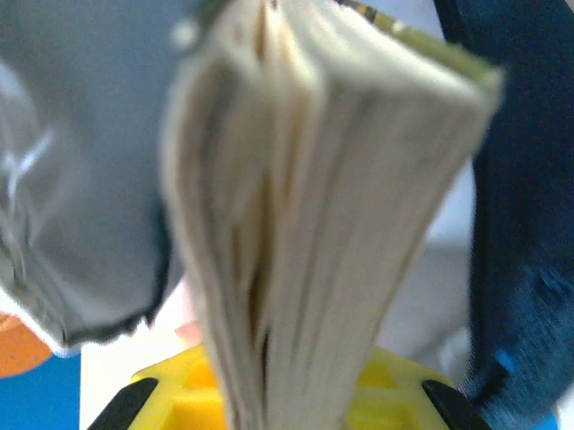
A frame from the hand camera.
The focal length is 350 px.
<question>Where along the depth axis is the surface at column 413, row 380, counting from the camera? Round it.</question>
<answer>6 cm.</answer>
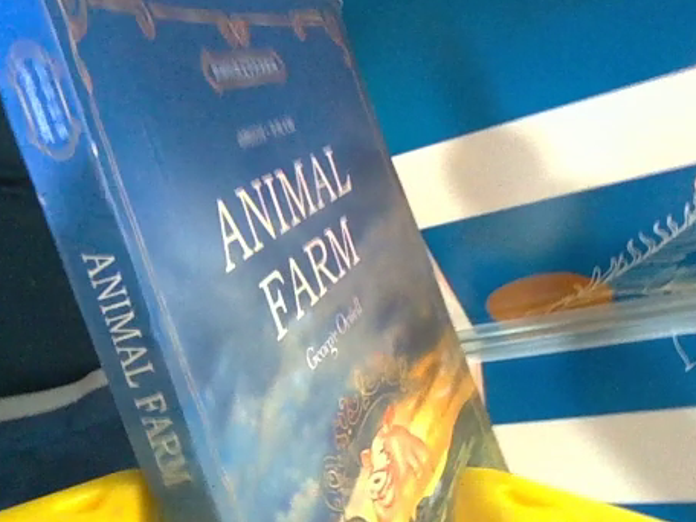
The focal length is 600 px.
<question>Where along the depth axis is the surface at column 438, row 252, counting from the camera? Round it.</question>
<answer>75 cm.</answer>
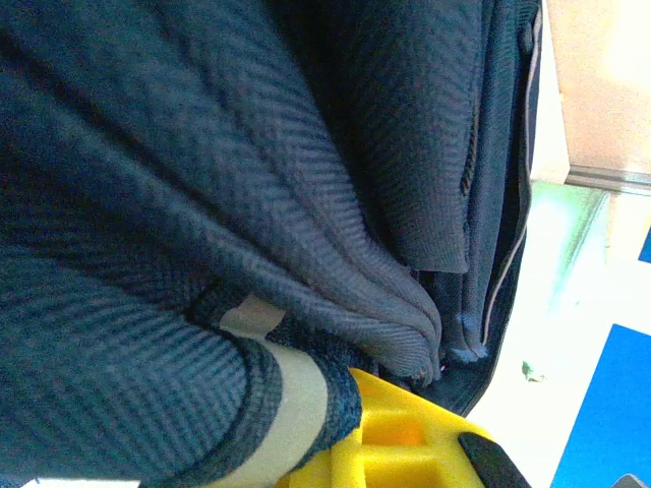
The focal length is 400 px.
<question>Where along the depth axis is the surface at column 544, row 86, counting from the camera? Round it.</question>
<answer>48 cm.</answer>
